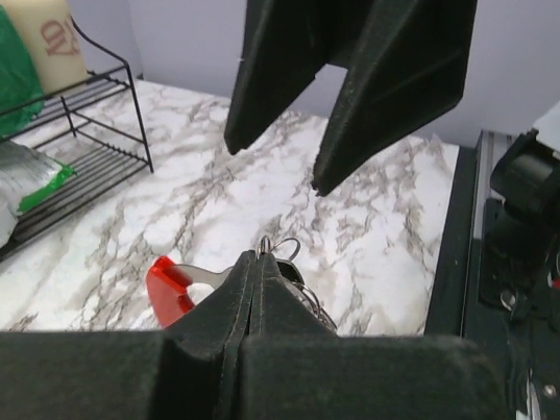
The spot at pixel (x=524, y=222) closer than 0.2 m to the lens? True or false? false
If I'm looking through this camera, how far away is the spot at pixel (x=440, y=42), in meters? 0.159 m
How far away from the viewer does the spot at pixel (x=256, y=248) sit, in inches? 19.8 in
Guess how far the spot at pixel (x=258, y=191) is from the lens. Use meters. 0.595 m
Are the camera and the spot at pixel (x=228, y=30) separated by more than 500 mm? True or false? true
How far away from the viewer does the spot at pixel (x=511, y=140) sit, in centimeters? 71.6 cm
